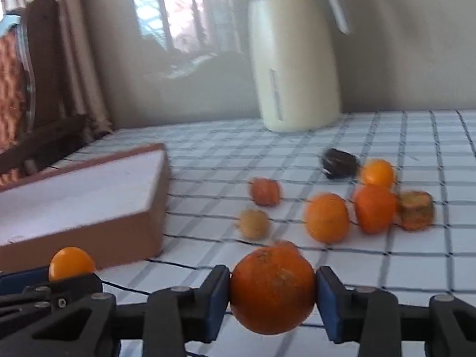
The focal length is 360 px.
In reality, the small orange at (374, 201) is 3.4 cm wide.
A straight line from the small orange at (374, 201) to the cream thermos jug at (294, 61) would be 32.1 cm long.
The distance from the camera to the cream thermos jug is 51.9 cm.
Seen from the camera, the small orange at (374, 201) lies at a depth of 27.3 cm.
